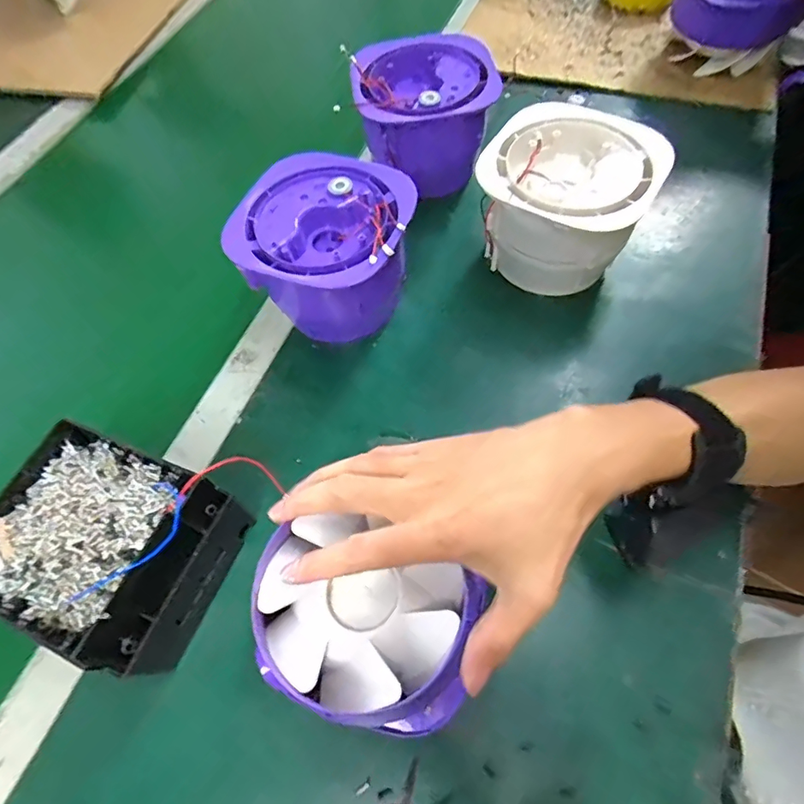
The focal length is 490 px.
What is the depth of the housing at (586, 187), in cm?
43.9
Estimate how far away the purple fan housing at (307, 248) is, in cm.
43.1
